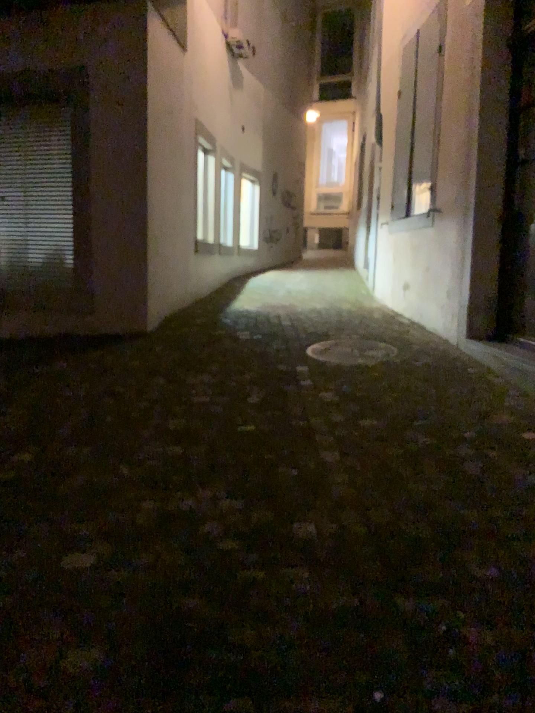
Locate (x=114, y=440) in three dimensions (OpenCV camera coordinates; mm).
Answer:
(-752, 452, 2953)

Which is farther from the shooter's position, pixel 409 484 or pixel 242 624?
pixel 409 484

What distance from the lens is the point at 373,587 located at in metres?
1.84

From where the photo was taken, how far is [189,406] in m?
3.42

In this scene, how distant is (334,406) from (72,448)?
1421 mm

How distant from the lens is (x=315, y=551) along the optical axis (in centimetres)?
202

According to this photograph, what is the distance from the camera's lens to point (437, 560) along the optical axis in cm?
196

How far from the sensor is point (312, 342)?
15.8 ft

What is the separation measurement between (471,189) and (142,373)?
2.77 m

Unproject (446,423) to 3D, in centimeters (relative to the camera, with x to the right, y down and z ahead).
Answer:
(94, 39, 312)

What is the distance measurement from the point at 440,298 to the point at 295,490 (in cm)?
303

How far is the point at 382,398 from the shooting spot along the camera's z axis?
3506 millimetres

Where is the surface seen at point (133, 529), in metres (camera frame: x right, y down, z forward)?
(-0.47, 0.65, 2.13)

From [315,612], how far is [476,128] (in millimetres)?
3860

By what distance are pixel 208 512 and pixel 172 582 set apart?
0.43m

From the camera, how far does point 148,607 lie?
68.1 inches

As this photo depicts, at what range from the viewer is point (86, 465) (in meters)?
2.66

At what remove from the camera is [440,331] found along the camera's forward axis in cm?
497

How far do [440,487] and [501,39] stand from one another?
134 inches
